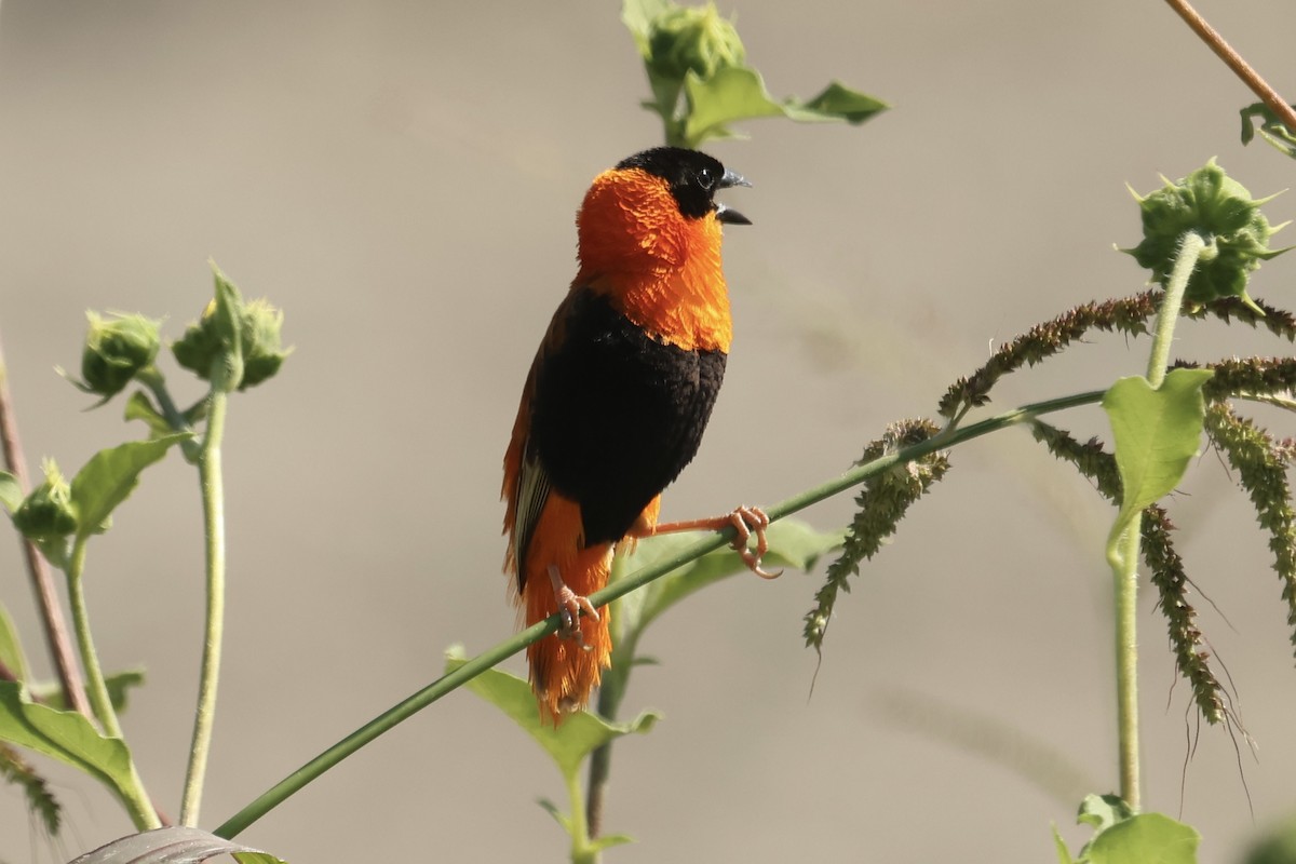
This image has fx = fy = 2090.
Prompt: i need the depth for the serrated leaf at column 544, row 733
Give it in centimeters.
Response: Looks like 36.1 centimeters.

